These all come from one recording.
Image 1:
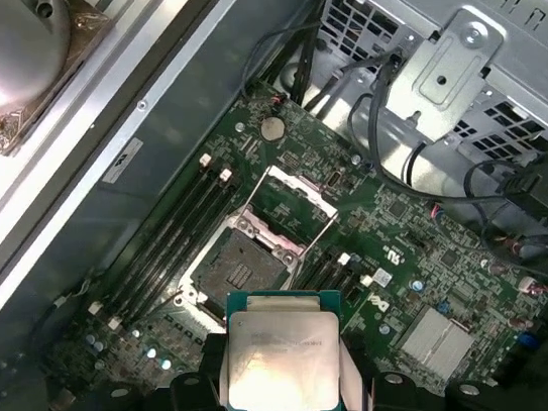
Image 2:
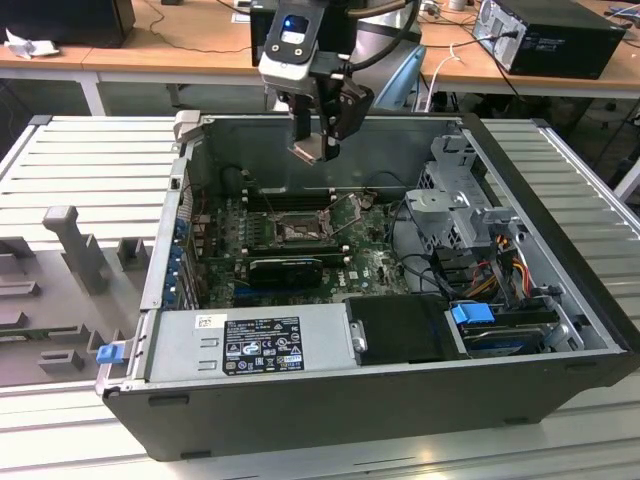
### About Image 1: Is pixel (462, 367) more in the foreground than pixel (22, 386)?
No

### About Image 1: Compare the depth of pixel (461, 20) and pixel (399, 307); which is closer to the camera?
Pixel (461, 20)

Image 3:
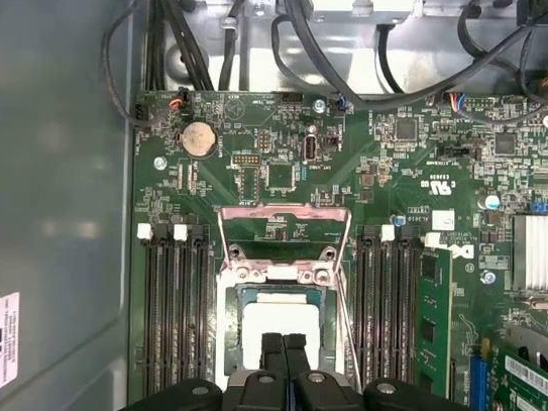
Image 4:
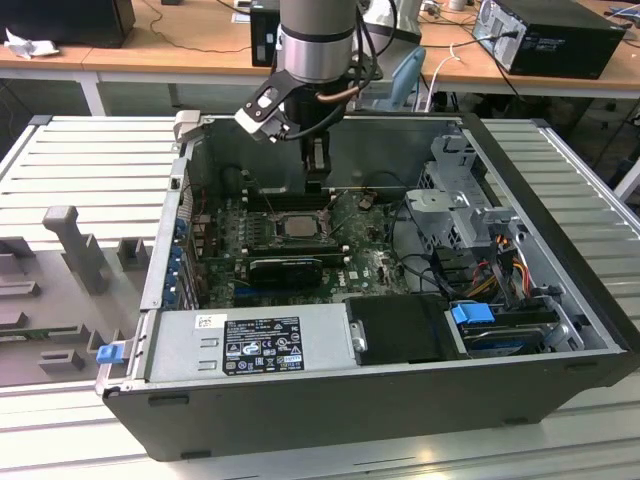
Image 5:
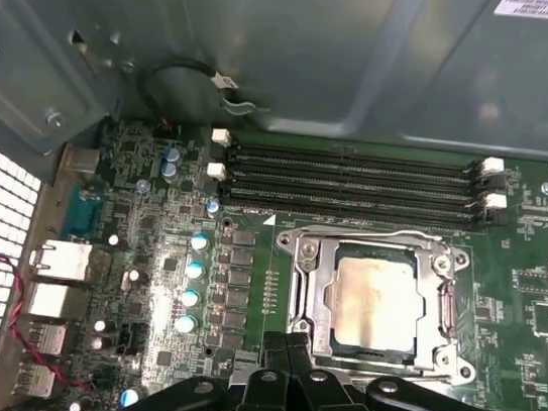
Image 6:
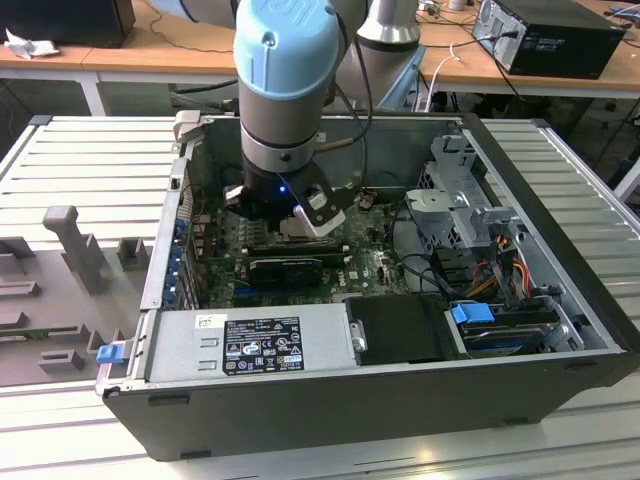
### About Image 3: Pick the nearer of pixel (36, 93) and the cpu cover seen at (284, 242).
Pixel (36, 93)

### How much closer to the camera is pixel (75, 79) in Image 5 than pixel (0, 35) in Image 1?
132 mm

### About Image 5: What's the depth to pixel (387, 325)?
198 mm

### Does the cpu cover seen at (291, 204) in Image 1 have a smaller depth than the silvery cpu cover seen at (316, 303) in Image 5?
No

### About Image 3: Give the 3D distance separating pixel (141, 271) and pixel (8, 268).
111 mm

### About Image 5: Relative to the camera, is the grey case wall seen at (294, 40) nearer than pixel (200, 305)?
Yes

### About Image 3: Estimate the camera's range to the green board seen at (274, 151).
238 mm

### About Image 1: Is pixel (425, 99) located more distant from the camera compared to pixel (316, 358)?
Yes

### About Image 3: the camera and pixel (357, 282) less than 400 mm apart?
Yes

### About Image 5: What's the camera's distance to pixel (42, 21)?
128 mm

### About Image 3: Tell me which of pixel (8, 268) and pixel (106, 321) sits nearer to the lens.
Pixel (8, 268)

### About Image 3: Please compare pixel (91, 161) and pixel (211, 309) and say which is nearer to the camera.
Pixel (91, 161)

